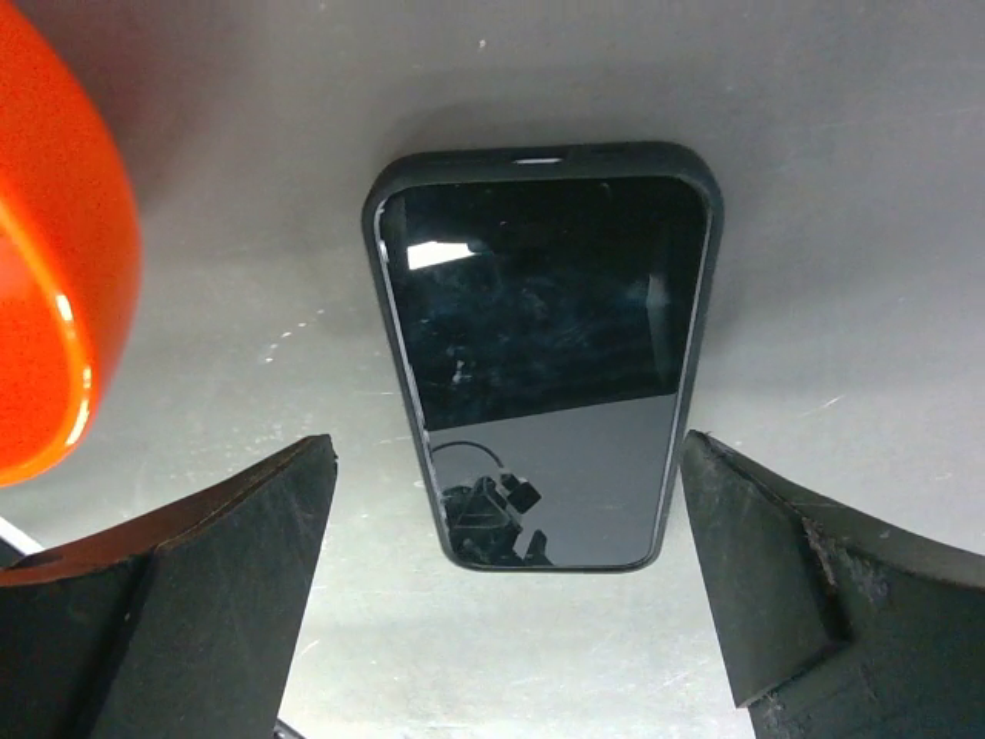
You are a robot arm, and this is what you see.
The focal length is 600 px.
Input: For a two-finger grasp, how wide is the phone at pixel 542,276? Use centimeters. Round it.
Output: 7 cm, roughly.
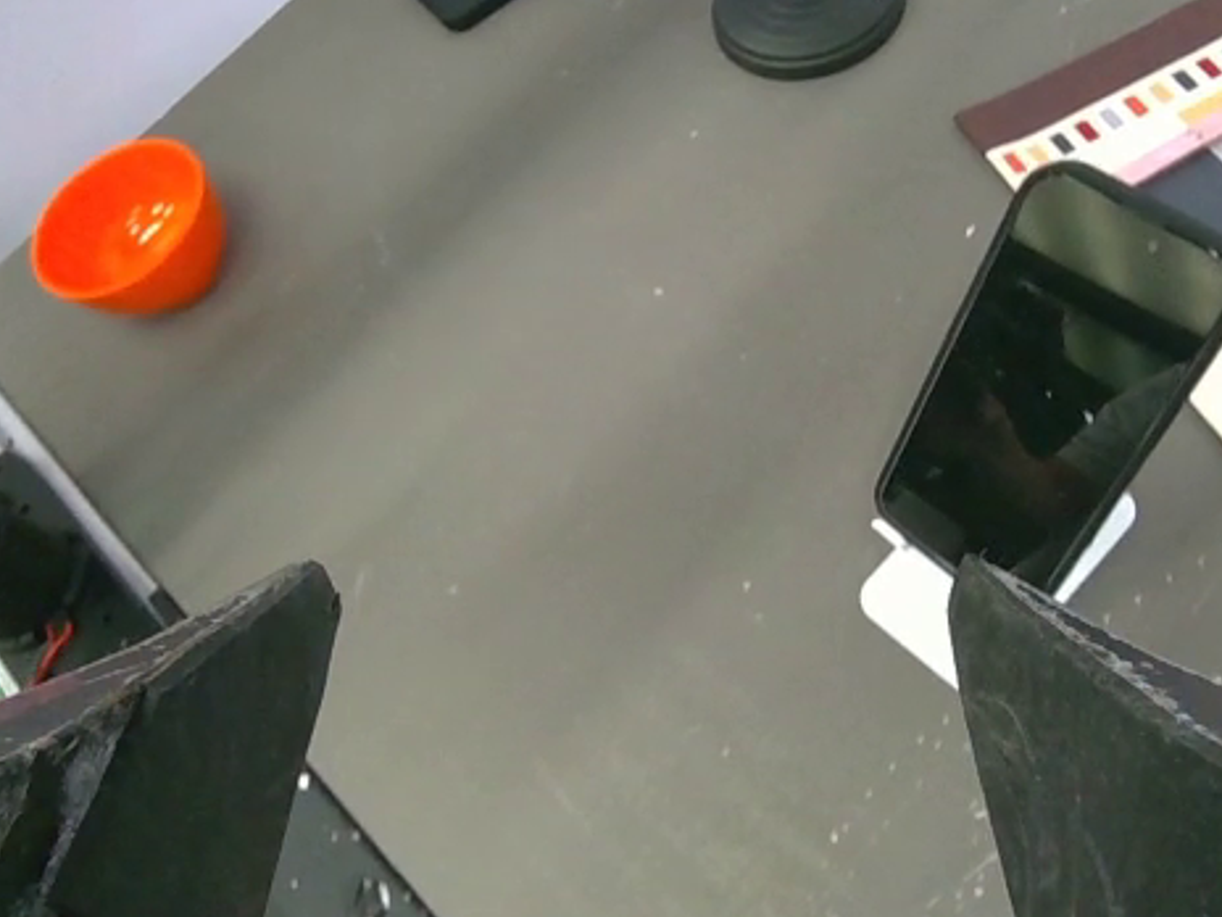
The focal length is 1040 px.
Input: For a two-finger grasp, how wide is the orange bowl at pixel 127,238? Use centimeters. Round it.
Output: 11 cm, roughly.
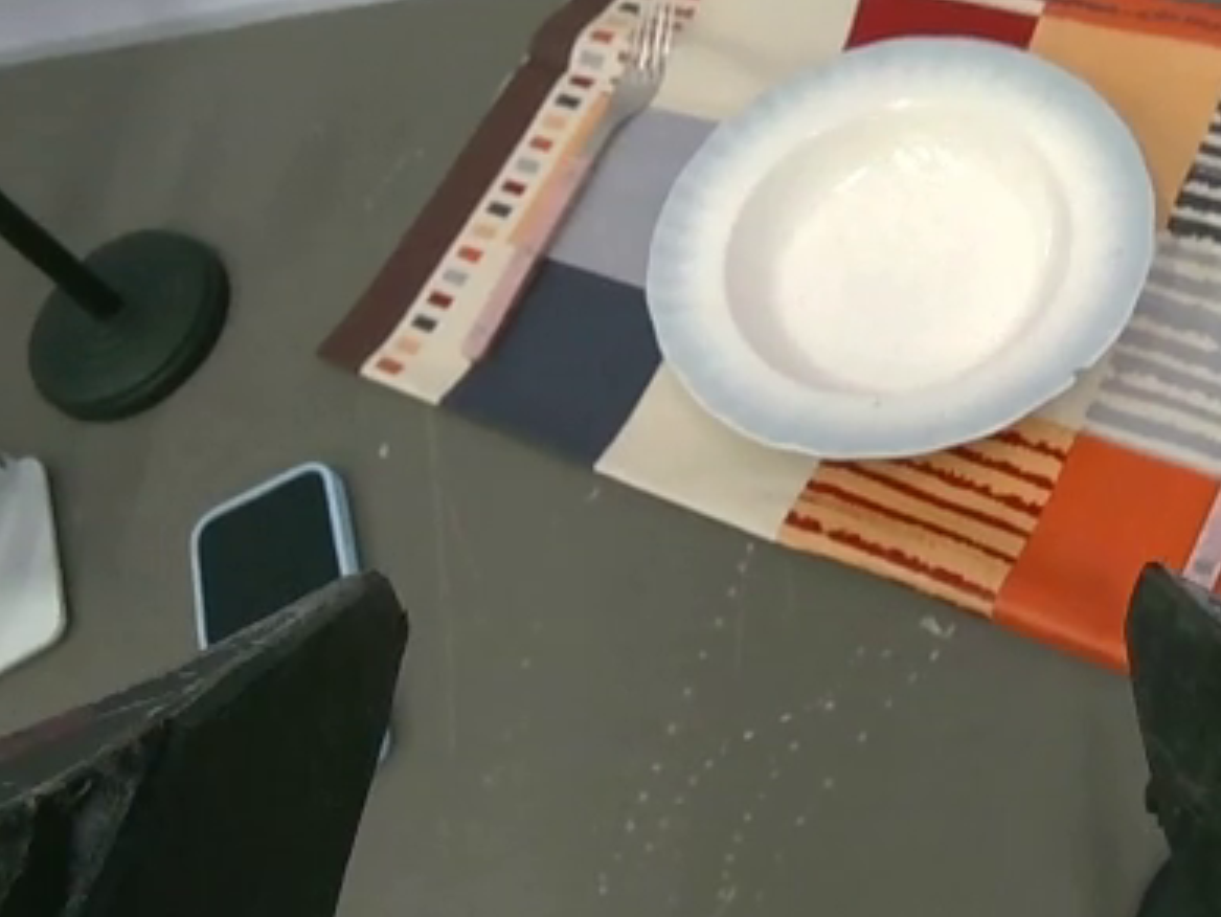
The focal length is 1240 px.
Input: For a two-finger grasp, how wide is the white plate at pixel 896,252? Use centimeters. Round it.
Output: 21 cm, roughly.
